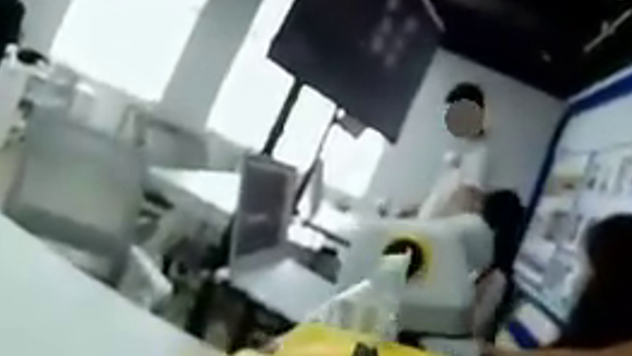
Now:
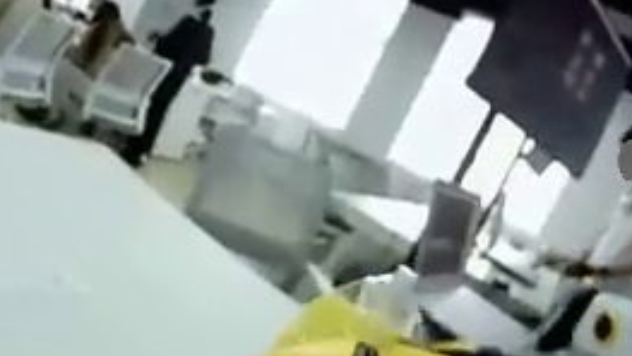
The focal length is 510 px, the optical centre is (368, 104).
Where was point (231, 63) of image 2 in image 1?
[48, 40]
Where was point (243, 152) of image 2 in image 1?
[62, 138]
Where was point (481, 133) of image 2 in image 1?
[289, 102]
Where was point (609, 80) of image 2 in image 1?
[420, 43]
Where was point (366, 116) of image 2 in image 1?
[182, 86]
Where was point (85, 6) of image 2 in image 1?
out of view
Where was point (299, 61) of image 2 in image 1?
[114, 34]
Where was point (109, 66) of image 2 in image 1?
out of view
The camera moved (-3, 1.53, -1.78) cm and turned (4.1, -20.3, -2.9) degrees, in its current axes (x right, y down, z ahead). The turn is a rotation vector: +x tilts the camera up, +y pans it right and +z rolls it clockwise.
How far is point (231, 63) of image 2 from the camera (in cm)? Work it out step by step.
Same point in image 1: (48, 40)
Lens distortion: too large to triangulate
Depth by eye ≈ 550.1 cm
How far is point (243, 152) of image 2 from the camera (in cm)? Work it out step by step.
Same point in image 1: (62, 138)
Lens distortion: too large to triangulate
Depth by eye ≈ 169.8 cm
